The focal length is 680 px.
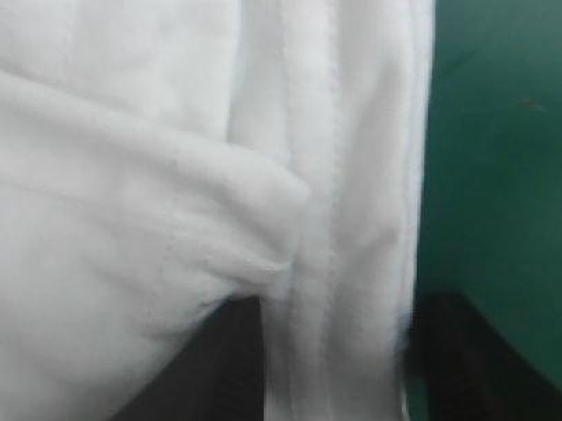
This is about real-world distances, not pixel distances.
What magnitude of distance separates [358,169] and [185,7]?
1.31 inches

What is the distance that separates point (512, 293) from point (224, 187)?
0.050 meters

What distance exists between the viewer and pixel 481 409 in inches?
3.32

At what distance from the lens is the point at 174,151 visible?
9.9 cm

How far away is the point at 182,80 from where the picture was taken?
0.097 meters

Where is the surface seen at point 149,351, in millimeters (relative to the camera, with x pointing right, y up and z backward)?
(-21, -23, -116)

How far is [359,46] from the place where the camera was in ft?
0.302

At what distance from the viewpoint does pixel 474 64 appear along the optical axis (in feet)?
0.303

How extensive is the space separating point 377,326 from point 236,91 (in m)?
0.045

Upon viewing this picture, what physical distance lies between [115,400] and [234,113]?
0.056 meters

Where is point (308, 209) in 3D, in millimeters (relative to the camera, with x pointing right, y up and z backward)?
(4, 0, -105)

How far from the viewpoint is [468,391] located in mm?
91

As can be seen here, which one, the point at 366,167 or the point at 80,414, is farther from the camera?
the point at 80,414

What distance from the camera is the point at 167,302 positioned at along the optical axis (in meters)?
0.110

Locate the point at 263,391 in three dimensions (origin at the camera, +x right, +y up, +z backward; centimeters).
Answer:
(-0.3, -3.1, -12.0)

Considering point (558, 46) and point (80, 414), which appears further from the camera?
point (80, 414)

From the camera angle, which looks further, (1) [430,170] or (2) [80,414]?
(2) [80,414]

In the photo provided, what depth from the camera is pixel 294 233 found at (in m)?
0.106

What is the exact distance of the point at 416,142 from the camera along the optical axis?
9.7cm
